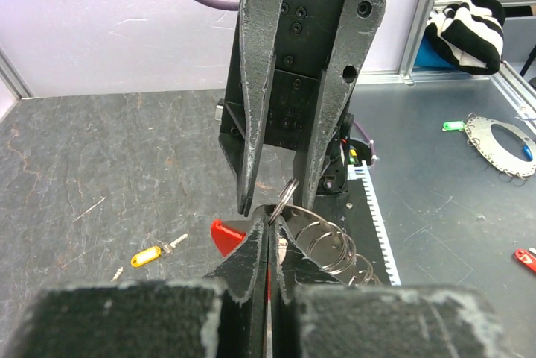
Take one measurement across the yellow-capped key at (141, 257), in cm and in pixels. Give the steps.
Real span ≈ 4.9 cm
Edges: (131, 263), (160, 249)
Span in pixels = √((160 - 131)² + (263 - 249)²) = 32 px
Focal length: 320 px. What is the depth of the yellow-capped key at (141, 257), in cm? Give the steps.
Depth = focal length × real span / span in pixels = 320 × 4.9 / 32 = 49.0 cm
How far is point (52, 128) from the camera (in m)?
0.741
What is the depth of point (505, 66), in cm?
85.3
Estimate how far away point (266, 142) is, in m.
0.219
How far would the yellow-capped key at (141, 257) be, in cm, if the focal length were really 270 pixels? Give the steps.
Depth = focal length × real span / span in pixels = 270 × 4.9 / 32 = 41.3 cm
